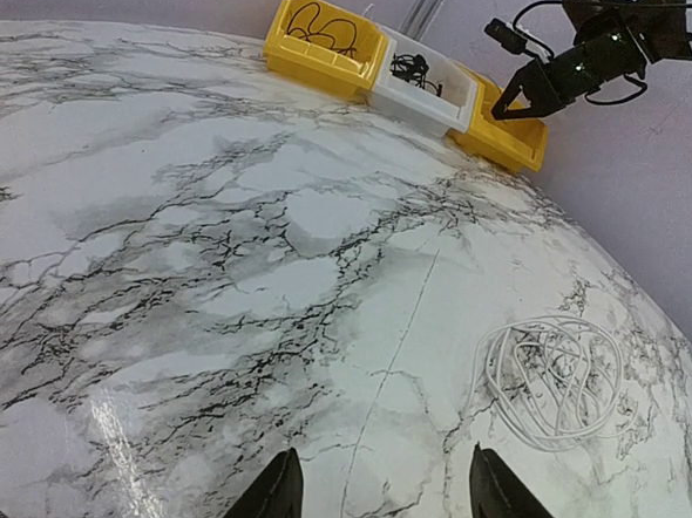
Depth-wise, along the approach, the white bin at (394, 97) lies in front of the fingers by 37 cm.
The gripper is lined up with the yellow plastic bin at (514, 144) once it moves 16 cm to the right and 3 cm up.
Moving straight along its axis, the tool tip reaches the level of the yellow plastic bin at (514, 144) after 41 cm.
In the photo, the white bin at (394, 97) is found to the right of the gripper.
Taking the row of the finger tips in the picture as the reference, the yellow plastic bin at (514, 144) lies above it.
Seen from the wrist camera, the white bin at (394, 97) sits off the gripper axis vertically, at 8 cm up.
